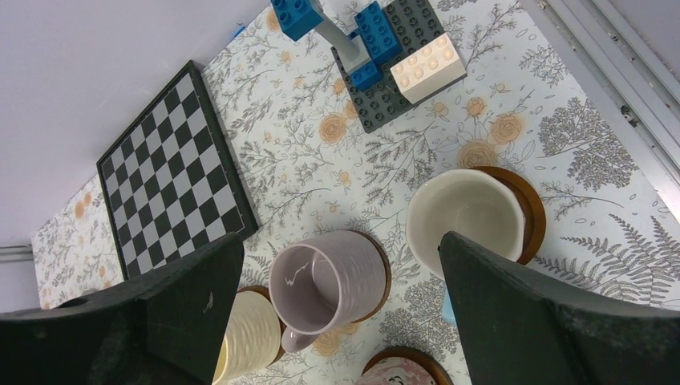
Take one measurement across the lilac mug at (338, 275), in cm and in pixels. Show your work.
Real span ≈ 12.4 cm
Opposite edges: (274, 308), (380, 255)
Span in the image = √((380 − 274)² + (308 − 255)²) = 119 px
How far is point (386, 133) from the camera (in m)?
0.411
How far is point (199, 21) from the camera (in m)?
0.512
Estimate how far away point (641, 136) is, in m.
0.303
